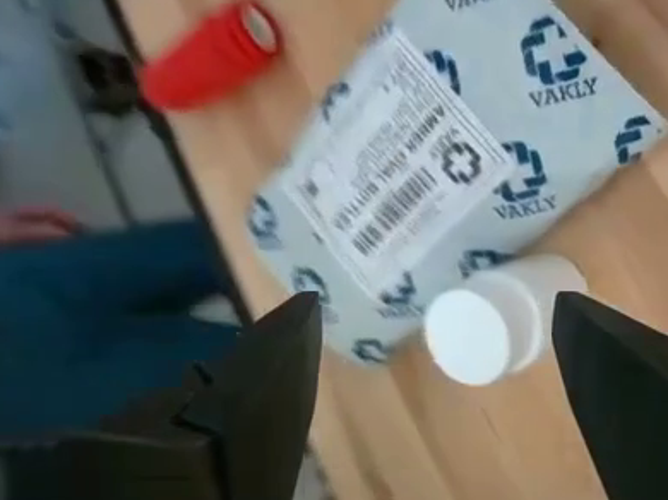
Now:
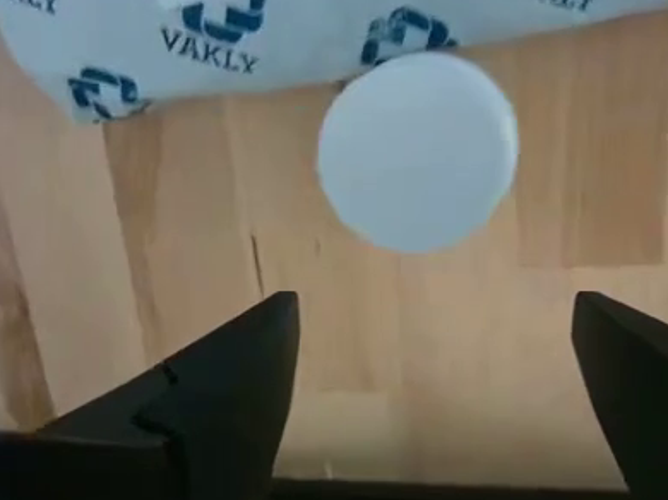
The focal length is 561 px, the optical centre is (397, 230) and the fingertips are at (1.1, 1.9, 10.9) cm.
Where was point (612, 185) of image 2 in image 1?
out of view
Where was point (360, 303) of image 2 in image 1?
[560, 434]
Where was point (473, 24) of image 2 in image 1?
[506, 242]
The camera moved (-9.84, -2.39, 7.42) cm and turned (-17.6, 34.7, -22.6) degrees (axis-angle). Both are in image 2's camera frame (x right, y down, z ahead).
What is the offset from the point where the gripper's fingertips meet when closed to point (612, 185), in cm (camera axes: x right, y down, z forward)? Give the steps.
Match in image 1: out of view, so can't triangulate
Estimated depth: about 16.8 cm
Right of the camera = (x - centre x) * depth / focal length = (612 - 397) * 16.8 / 561 = 6.4 cm
Down from the camera = (y - centre y) * depth / focal length = (185 - 230) * 16.8 / 561 = -1.3 cm
Offset = (right, down, depth) - fingertips = (6.4, -1.3, 16.8) - (1.1, 1.9, 10.9) = (5.3, -3.2, 5.9) cm
Between the fingers? no
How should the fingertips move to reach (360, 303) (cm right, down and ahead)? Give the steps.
Match in image 1: (560, 434)
Lens distortion: small
Without the rotation = (560, 434) rotated by (17.6, -34.7, 22.6) degrees = (159, 234)
Shift in x = 159 - 360 = -201 px
Pixels from centre = 159 - 397 = -238 px
Depth = (focal length * move right - pixels from centre * move ahead) / shift = (561 * (-9.84) - (-238) * 7.42) / (-201) = (-5520.24 - (-1765.96)) / (-201) = -3754.28 / (-201) = 18.7 cm
Right of the camera = (x - centre x) * depth / focal length = (360 - 397) * 18.7 / 561 = -1.2 cm
Down from the camera = (y - centre y) * depth / focal length = (303 - 230) * 18.7 / 561 = 2.4 cm
Offset = (right, down, depth) - fingertips = (-1.2, 2.4, 18.7) - (1.1, 1.9, 10.9) = (-2.3, 0.5, 7.8) cm
Between the fingers? no
